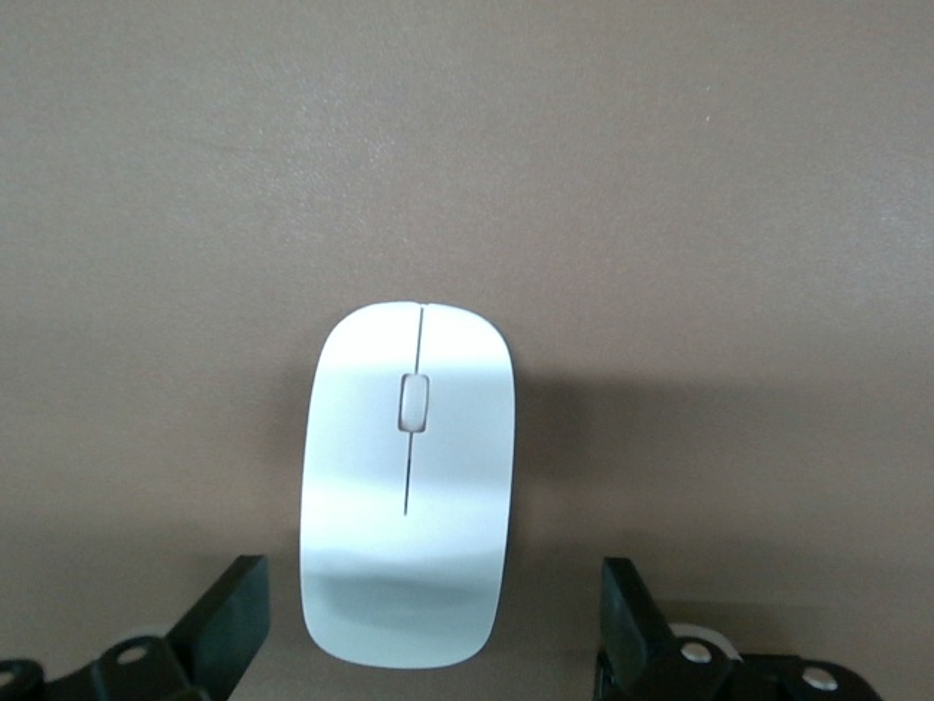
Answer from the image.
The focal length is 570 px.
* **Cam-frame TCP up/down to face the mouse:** up
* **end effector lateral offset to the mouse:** 0.3 inches to the left
